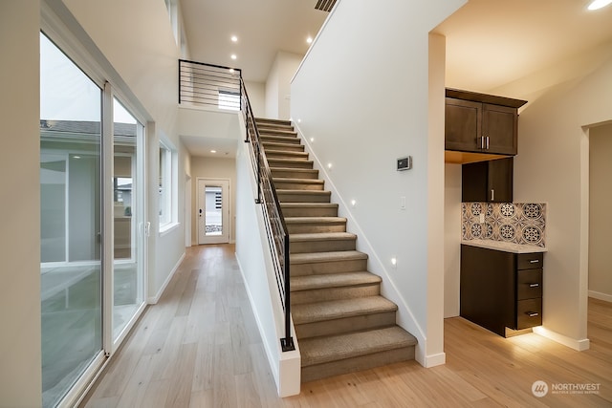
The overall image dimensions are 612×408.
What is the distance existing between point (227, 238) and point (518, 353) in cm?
764

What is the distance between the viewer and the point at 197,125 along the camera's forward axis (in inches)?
210

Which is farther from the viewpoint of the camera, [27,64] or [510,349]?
[510,349]

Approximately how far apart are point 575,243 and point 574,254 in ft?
0.38

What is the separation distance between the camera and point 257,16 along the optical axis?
593 centimetres

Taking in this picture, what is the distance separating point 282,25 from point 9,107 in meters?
6.52

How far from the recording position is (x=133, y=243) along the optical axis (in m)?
2.97

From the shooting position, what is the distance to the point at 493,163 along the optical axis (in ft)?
10.0

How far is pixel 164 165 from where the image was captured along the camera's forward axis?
4.95 metres

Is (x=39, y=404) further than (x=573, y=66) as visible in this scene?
No

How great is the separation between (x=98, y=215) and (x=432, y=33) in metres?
3.10

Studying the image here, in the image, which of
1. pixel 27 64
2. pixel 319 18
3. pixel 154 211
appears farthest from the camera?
pixel 319 18

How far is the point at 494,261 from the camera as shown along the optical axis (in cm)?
284

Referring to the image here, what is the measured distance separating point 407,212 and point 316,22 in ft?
19.1

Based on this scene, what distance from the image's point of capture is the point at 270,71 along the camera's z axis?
8453 millimetres

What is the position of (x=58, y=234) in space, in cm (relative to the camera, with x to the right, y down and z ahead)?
(-155, 19, 163)

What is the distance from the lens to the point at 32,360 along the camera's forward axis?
3.87ft

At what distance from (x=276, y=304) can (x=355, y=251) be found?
1334mm

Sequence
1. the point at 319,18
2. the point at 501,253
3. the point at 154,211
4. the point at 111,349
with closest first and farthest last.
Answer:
the point at 111,349, the point at 501,253, the point at 154,211, the point at 319,18

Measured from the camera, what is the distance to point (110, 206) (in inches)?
85.4

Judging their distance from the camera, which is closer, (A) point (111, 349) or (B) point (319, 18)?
(A) point (111, 349)

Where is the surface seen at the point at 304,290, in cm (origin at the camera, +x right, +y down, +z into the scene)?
(-1, 84, 251)

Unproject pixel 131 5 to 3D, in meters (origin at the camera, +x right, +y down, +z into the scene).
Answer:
(-1.62, -1.84, 2.41)
